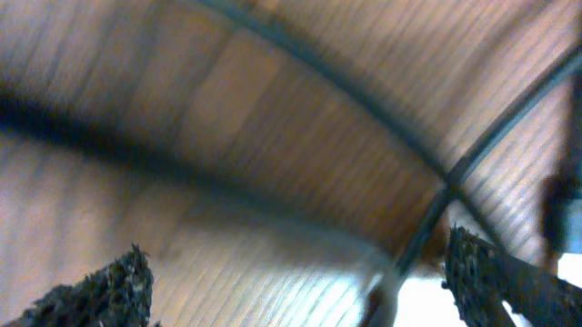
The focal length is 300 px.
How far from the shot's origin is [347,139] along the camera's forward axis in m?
0.102

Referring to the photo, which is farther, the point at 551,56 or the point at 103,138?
the point at 103,138

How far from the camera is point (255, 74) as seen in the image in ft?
0.335

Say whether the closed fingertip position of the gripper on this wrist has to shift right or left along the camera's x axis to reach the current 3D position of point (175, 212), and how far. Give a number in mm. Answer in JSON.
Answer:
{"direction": "left", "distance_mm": 42}

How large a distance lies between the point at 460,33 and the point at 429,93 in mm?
20

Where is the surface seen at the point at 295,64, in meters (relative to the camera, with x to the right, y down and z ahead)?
(0.002, -0.033, 0.100)

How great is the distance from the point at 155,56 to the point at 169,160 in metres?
0.037

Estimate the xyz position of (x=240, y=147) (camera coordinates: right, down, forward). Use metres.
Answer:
(-0.017, -0.005, 0.106)

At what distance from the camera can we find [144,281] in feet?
0.305

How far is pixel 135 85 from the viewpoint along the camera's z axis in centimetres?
10.7

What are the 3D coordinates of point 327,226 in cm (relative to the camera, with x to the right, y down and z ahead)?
(1.4, 2.3, 10.6)

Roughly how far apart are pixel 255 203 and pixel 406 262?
0.057m

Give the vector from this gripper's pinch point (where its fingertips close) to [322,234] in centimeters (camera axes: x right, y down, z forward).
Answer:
(1.2, -0.9, 1.2)

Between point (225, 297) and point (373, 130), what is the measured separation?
0.275ft

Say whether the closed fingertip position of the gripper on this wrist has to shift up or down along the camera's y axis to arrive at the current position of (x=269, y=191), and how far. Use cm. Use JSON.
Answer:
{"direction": "up", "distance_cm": 2.4}

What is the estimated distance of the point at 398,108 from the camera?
0.321 ft

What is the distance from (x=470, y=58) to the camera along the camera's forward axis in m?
0.093

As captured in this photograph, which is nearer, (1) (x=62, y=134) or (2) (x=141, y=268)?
(2) (x=141, y=268)

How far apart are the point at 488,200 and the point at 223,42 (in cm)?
10.5

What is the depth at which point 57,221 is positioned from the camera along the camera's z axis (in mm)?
118

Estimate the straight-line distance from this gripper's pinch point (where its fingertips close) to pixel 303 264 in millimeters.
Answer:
15

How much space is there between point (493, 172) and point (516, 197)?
0.038 ft

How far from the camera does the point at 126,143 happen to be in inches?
4.34

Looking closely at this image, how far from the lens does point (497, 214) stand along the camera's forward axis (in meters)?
0.098
